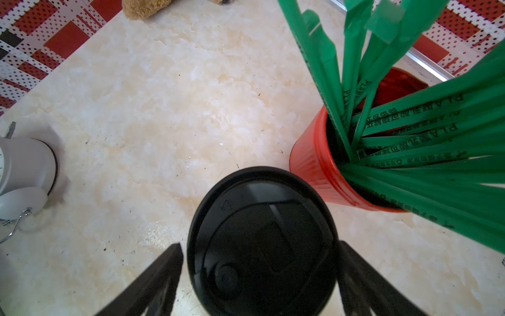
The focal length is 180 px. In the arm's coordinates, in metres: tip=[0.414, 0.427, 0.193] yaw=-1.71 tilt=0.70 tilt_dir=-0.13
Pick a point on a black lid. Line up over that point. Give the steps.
Black lid: at (262, 235)
Where the gripper would land: (255, 256)
Offset right in the image ≈ 0.004 m
Offset up in the image ≈ 0.011 m
Image right, in the arm's axes = (cos(yaw), sin(yaw)) = (cos(-1.71), sin(-1.71)) = (-0.139, -0.990)
Image up, in the arm's axes = (-sin(yaw), cos(yaw)) = (0.990, -0.139)
Move = offset right × image right + offset up × image up = 0.004 × (-0.139, -0.990) + 0.011 × (0.990, -0.139) = (0.010, -0.005) m
Target = tip + move = (0.414, 0.427) + (0.010, -0.005) = (0.424, 0.422) m
Length of the move = √(0.010² + (-0.005)²) = 0.011 m
Lined up before the move (within 0.02 m)? 0.011 < 0.02, so yes
